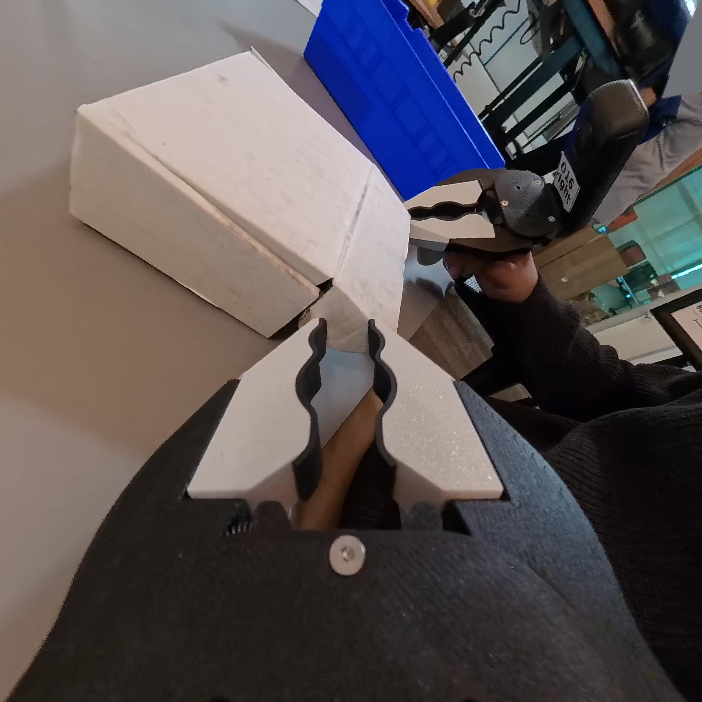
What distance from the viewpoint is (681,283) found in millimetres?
4689

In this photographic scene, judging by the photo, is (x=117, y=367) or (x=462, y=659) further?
(x=117, y=367)

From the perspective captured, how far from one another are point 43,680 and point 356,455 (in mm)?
163

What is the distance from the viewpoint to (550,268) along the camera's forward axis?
3.727m

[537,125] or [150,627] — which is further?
[537,125]

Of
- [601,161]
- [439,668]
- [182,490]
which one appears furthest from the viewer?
[601,161]

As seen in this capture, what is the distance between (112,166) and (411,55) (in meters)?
0.366

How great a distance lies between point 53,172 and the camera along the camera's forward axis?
0.461 ft

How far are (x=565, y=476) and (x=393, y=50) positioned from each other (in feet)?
1.485

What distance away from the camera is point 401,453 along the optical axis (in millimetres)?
72

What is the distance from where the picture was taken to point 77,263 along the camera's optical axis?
0.434ft

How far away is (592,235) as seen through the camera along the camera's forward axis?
11.426 feet

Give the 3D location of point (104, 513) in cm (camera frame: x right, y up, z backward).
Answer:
(-8.7, -5.8, -10.7)

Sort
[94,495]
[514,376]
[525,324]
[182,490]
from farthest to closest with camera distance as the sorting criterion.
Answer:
[514,376]
[525,324]
[94,495]
[182,490]

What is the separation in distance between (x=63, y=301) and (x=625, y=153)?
0.327 meters

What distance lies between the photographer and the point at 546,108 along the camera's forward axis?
2.017 metres

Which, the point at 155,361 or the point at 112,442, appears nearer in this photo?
the point at 112,442

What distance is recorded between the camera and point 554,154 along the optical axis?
1.503 metres

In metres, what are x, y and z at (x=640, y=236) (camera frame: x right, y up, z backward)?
(4.685, 1.836, -4.844)

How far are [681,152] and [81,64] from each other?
2.157 metres

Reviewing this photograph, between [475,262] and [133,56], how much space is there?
313 millimetres

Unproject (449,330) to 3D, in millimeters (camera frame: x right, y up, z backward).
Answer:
(670, 137, -2039)

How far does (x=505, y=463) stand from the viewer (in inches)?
2.73
